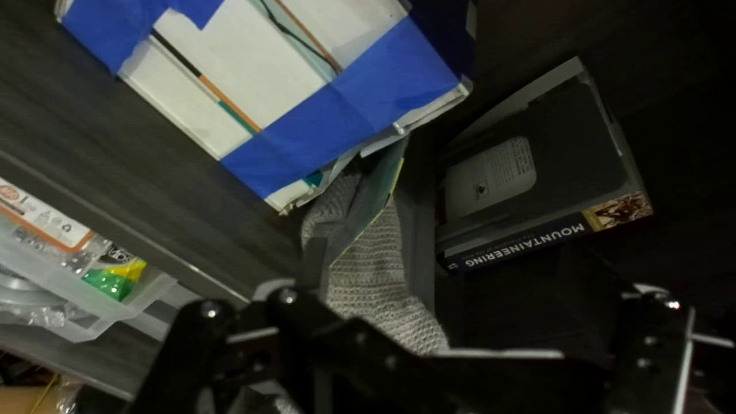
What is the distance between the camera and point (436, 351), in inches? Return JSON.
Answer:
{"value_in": 15.7}
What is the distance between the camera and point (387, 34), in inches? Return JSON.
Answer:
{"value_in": 9.8}
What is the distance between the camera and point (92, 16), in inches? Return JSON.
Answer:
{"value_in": 10.3}
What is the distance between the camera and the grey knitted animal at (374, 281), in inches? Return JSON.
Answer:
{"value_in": 15.7}
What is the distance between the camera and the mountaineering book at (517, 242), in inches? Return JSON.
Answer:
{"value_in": 17.7}
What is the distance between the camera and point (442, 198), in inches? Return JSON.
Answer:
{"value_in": 21.0}
